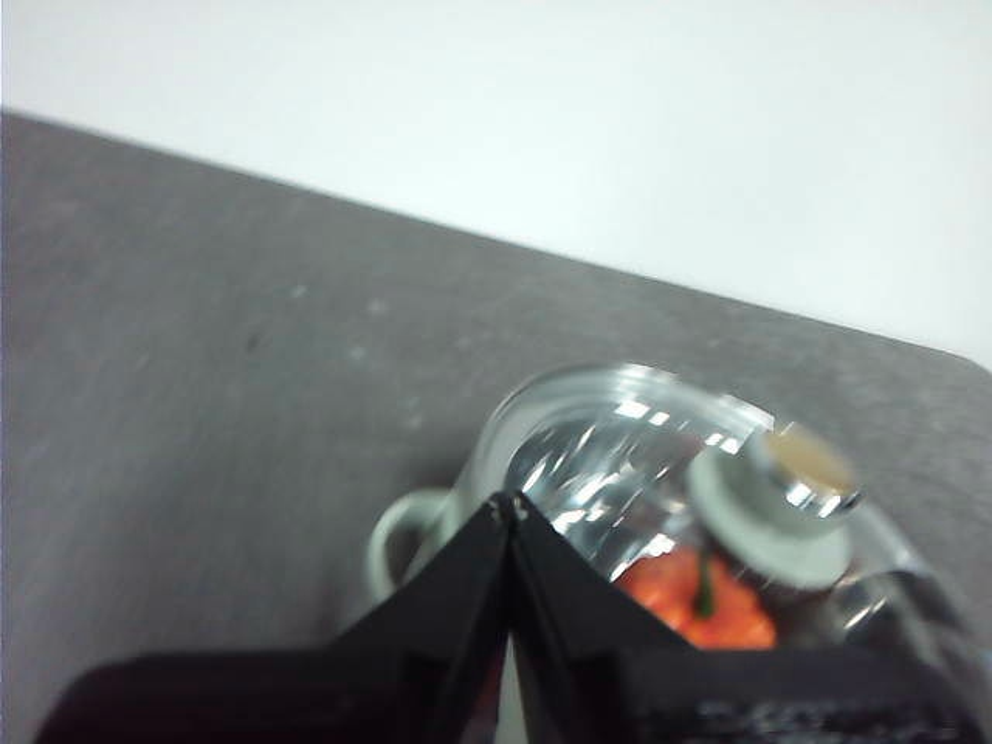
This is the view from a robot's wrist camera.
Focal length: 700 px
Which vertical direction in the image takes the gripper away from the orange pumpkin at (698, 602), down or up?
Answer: up
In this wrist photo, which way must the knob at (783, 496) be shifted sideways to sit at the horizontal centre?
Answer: left
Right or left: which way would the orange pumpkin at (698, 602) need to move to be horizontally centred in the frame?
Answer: left
